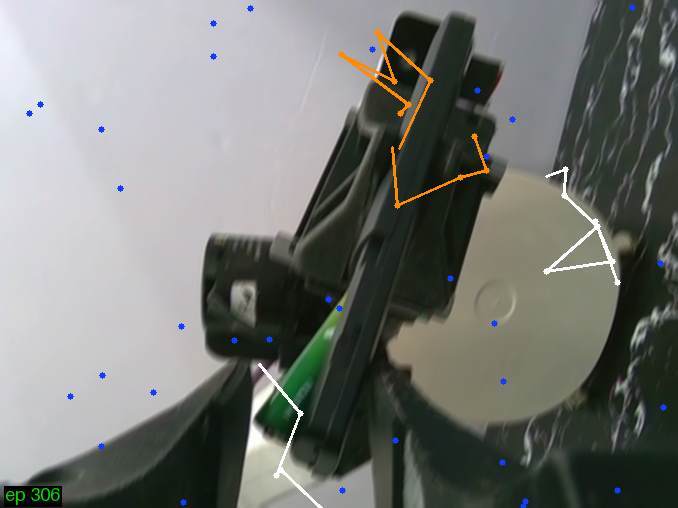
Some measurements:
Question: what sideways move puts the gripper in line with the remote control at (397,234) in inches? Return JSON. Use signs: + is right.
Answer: {"right_in": 1}

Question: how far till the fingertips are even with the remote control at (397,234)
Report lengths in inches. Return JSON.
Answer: {"result_in": 1}

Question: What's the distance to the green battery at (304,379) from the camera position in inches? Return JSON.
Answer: {"result_in": 5}

